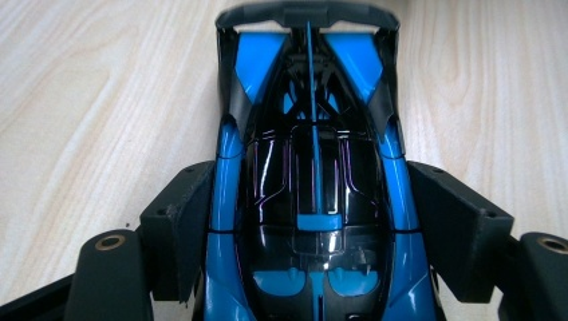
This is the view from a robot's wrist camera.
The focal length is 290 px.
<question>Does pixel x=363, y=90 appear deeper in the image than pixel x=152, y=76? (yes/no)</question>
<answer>No</answer>
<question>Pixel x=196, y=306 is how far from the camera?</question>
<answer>Looks like 72 mm.</answer>
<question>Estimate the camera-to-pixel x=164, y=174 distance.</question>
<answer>Around 117 mm.</answer>
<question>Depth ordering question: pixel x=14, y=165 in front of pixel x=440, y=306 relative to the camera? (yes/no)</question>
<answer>No</answer>
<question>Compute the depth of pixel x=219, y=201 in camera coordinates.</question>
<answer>80 mm from the camera.</answer>
